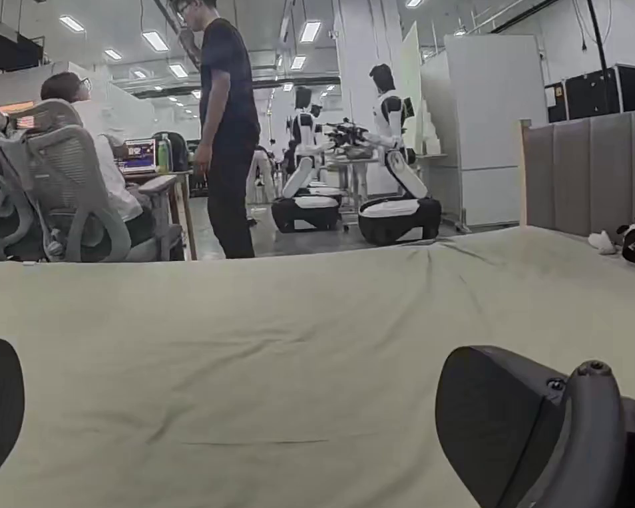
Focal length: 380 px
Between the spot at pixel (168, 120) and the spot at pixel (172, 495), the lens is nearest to the spot at pixel (172, 495).
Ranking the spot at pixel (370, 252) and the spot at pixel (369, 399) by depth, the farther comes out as the spot at pixel (370, 252).
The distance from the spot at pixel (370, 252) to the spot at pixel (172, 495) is 0.94 meters.
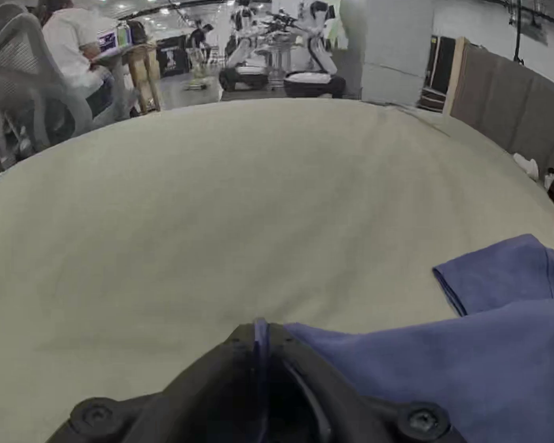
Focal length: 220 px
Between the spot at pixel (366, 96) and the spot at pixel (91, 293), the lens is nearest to the spot at pixel (91, 293).
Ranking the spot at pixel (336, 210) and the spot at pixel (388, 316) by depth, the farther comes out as the spot at pixel (336, 210).
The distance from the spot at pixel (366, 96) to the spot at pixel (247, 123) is 2.80 meters.
